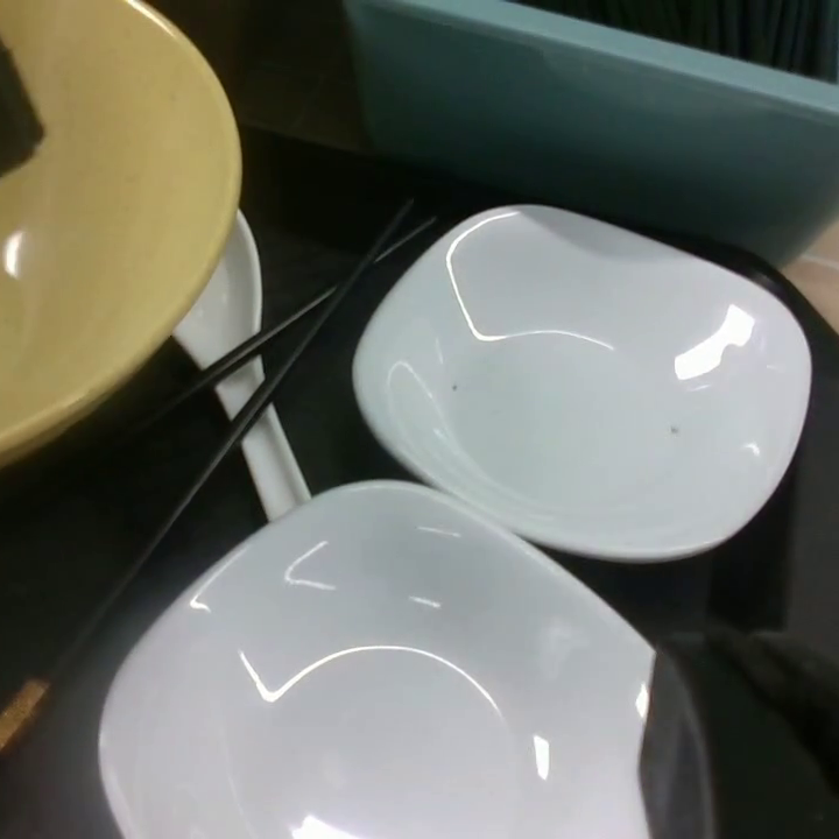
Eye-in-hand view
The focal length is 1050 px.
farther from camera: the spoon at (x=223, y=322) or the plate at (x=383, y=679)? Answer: spoon
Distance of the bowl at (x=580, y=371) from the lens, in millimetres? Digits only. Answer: 370
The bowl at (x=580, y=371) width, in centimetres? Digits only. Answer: 13.5
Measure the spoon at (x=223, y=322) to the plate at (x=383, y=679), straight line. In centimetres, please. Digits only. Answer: 14.5
